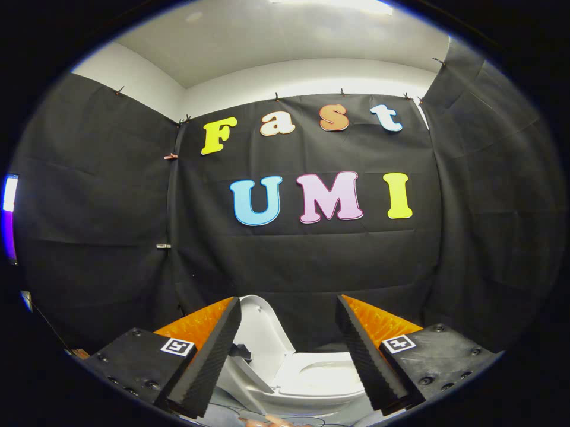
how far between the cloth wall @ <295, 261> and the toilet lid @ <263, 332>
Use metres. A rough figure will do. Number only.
0.56
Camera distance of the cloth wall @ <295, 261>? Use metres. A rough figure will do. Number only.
1.07
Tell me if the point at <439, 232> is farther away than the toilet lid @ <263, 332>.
yep
